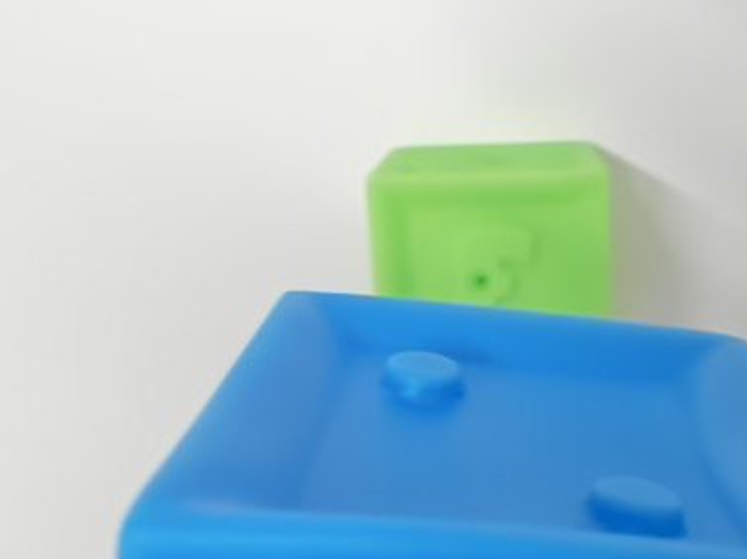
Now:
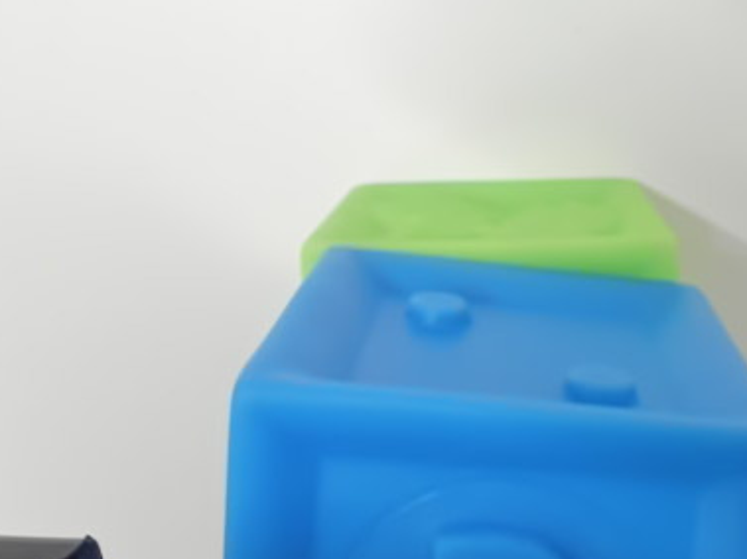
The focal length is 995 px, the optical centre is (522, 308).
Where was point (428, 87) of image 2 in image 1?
[442, 77]
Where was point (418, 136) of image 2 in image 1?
[436, 112]
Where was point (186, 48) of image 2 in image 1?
[274, 52]
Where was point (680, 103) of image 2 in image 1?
[619, 86]
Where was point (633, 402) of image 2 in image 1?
moved
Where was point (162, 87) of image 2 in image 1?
[257, 80]
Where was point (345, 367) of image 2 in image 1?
moved
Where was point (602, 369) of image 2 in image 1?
moved
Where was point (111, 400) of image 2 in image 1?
[217, 305]
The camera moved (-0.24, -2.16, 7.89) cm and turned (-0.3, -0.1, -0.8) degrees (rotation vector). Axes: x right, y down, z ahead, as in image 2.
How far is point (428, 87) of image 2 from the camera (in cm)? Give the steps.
In image 1: (442, 77)
Lens distortion: small
With the camera's turn undone = (442, 77) rotated by (0.3, 0.1, 0.8) degrees = (447, 70)
Shift in x = 447 - 428 = 19 px
Pixels from centre = 447 - 522 = -75 px
Depth = (focal length · move right - pixels from centre · move ahead) / shift = (995 · (-0.24) - (-75) · 7.89) / 19 = (-238.8 - (-591.75)) / 19 = 352.95 / 19 = 18.6 cm
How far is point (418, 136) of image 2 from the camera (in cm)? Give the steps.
In image 1: (436, 112)
Lens distortion: small
With the camera's turn undone = (436, 112) rotated by (0.3, 0.1, 0.8) degrees = (440, 105)
Shift in y = 105 - 136 = -31 px
Pixels from centre = 105 - 308 = -203 px
Depth = (focal length · move down - pixels from centre · move ahead) / shift = (995 · (-2.16) - (-203) · 7.89) / (-31) = (-2149.2 - (-1601.67)) / (-31) = -547.53 / (-31) = 17.7 cm
